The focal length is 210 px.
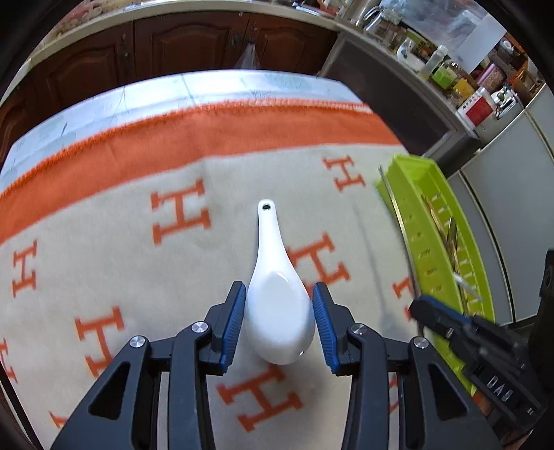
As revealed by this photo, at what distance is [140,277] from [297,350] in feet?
0.365

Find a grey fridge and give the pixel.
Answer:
(512,194)

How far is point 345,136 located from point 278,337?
254mm

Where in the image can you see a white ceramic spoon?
[277,298]

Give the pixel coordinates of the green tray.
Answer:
[436, 222]

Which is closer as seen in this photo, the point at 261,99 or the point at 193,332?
the point at 193,332

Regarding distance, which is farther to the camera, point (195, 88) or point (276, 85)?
point (276, 85)

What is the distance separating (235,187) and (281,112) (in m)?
0.135

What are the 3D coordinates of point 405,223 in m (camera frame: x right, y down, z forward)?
(0.139, -0.013, 0.199)

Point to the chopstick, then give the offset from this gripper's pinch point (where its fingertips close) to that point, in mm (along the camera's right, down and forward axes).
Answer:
(394, 204), offset (131, -69, 76)

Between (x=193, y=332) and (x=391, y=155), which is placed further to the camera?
(x=391, y=155)

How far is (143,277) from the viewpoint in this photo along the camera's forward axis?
12.3 cm

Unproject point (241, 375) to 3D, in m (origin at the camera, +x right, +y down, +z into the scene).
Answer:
(-0.023, 0.091, 0.116)

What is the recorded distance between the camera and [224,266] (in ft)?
0.469

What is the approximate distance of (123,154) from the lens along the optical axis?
15.1 cm

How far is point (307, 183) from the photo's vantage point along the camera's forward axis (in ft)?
0.641

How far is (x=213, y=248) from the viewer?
0.146 metres

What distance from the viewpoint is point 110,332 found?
0.099 metres

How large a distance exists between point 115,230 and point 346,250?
0.621 ft

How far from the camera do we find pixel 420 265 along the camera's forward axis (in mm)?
187

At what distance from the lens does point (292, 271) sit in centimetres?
12.4
